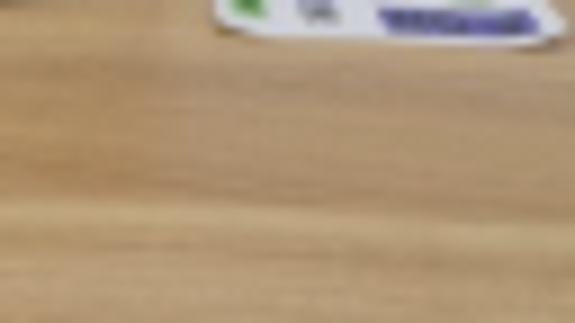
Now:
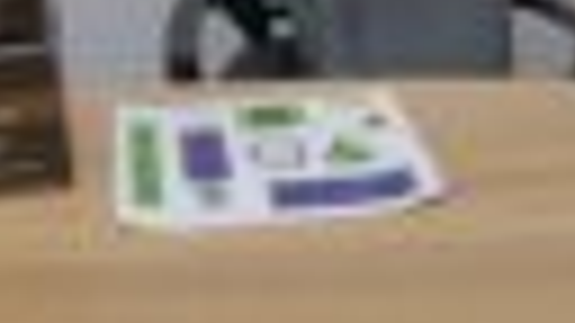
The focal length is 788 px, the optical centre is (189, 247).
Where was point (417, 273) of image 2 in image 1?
[548, 106]
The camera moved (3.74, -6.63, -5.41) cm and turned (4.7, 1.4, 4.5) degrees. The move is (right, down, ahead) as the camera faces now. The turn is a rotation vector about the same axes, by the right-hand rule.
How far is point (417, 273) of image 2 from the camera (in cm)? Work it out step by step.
In image 1: (548, 106)
Lens distortion: too large to triangulate
Depth ≈ 41.3 cm
